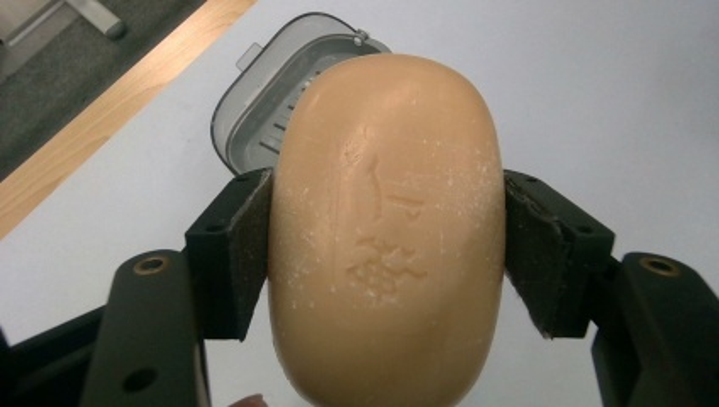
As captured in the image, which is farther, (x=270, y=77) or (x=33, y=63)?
(x=33, y=63)

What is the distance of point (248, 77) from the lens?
22.5cm

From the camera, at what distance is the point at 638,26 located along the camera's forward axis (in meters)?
0.280

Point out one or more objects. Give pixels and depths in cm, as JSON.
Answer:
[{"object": "grey soap dish", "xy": [272, 119], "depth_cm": 25.0}, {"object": "oval tan soap bar", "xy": [385, 229], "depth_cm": 8.0}]

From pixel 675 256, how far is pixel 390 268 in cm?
24.4

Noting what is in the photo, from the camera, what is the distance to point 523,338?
0.222m

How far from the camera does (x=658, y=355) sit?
0.174 ft

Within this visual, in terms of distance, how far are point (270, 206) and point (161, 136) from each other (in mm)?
240

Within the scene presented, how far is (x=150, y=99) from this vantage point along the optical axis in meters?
0.324

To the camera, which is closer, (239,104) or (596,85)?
(239,104)

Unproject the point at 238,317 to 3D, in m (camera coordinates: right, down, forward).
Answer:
(-0.026, 0.024, 0.078)

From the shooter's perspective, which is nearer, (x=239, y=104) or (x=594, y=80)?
(x=239, y=104)

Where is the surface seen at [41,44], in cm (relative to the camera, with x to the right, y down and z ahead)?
(-105.2, -52.6, 121.0)

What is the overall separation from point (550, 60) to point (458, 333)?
269 mm

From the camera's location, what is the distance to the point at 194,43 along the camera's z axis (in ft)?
1.108

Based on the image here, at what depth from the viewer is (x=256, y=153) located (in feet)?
0.784

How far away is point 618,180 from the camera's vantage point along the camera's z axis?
0.246 metres
